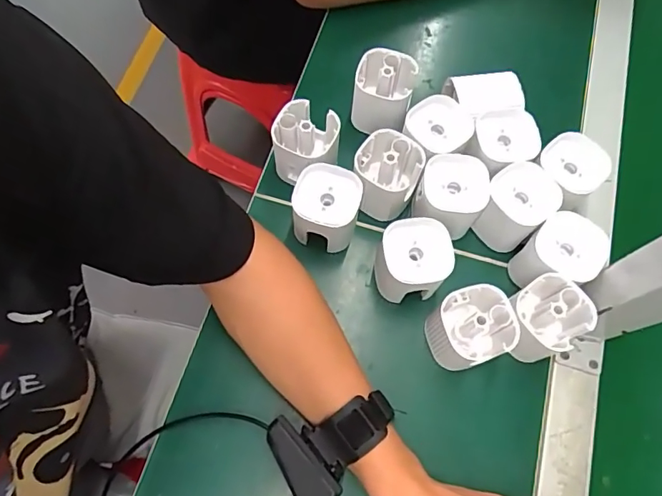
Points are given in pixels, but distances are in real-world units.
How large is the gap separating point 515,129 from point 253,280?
269 millimetres

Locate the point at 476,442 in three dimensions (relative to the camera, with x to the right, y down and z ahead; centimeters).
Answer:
(11.6, 15.4, 38.7)

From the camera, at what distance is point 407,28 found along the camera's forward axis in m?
0.564

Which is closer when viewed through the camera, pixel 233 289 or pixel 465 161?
pixel 233 289

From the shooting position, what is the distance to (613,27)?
0.622 meters

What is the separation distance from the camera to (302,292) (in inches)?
14.53

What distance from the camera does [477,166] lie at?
41.6 centimetres

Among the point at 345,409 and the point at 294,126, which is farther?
the point at 294,126

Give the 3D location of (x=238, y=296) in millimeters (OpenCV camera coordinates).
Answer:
(-70, 36, 366)

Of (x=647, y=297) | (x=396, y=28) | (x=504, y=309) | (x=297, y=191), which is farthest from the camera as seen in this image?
(x=396, y=28)

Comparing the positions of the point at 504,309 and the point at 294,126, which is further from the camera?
the point at 294,126

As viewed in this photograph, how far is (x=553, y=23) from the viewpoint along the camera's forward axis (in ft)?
1.966

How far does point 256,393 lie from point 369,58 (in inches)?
12.74

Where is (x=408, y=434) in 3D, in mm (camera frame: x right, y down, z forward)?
(62, 151, 392)

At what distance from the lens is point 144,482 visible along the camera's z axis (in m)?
0.375

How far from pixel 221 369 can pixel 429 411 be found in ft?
0.571

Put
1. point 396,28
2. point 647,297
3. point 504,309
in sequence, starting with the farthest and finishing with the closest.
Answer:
point 396,28, point 504,309, point 647,297

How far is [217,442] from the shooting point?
0.384 m

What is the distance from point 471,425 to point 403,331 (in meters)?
0.092

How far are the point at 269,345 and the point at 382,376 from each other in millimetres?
108

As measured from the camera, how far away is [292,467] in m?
0.349

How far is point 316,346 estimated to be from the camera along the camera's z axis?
0.359m

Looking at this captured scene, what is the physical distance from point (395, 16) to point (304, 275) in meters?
0.354
